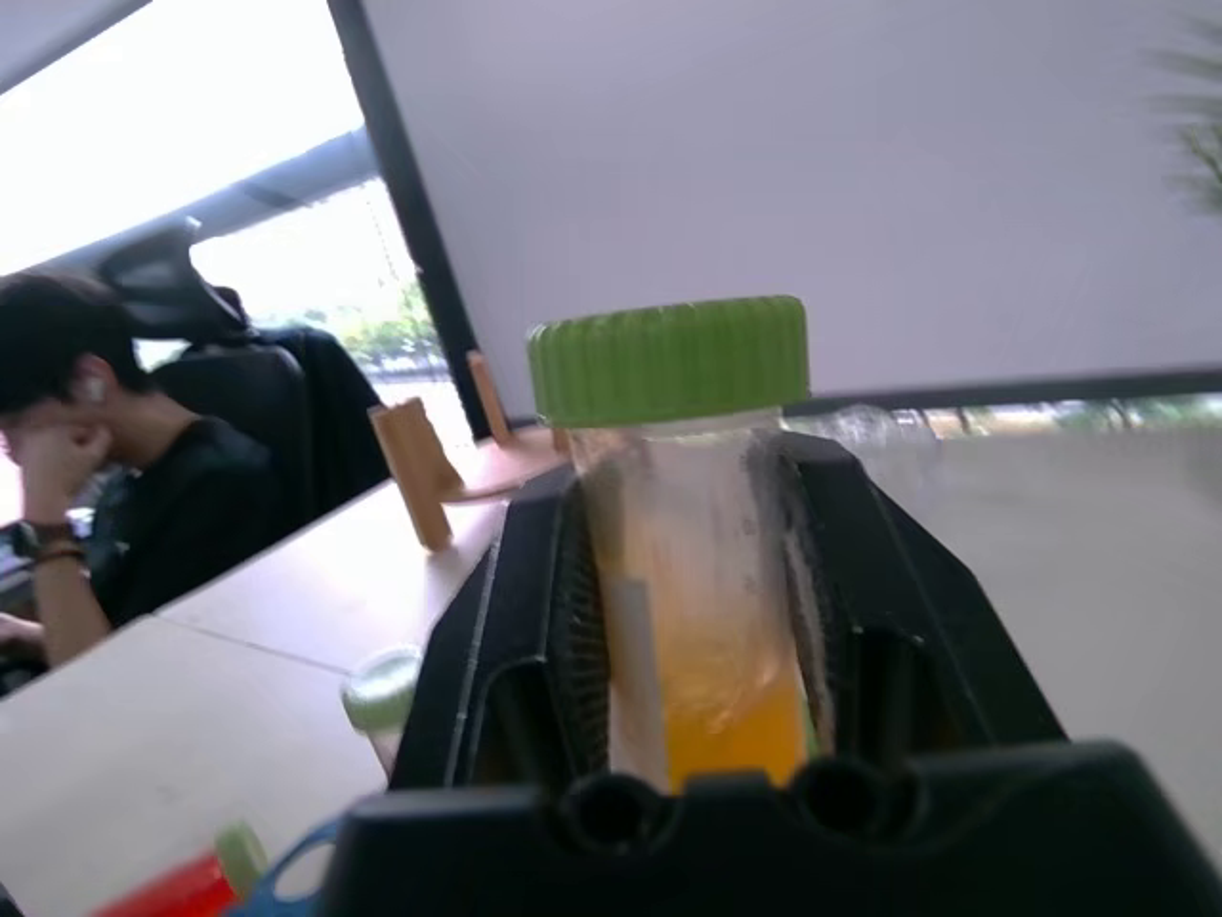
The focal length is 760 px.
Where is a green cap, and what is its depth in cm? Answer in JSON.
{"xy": [711, 358], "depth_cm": 7.9}
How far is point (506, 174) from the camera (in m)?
0.866
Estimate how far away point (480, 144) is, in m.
0.866
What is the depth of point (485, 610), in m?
0.072
